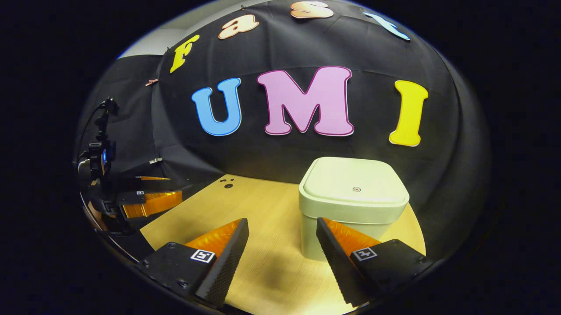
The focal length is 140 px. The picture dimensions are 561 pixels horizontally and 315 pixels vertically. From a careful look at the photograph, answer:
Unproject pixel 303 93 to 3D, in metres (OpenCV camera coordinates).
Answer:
(0.080, -0.279, 0.442)

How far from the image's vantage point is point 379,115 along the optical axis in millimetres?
383

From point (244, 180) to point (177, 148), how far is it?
1.732 ft

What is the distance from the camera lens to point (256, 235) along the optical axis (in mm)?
430

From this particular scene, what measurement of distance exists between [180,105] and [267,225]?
0.819 metres

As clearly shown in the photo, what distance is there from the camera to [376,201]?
173 millimetres

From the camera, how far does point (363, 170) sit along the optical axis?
27.1 centimetres

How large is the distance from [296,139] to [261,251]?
490 millimetres

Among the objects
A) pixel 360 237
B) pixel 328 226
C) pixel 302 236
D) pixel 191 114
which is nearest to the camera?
pixel 360 237

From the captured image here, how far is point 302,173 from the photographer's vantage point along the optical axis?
0.670m

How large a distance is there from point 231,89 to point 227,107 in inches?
3.69

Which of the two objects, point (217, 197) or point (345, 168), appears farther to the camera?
point (217, 197)

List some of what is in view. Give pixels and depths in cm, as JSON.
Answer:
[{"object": "bin", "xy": [353, 197], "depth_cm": 19.0}]

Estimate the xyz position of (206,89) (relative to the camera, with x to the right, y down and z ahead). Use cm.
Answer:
(-35.4, -39.5, 50.9)

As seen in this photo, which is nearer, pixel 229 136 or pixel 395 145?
pixel 395 145

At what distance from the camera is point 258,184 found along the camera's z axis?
2.635 ft

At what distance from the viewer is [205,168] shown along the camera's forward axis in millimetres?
867

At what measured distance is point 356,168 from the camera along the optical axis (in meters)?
0.285
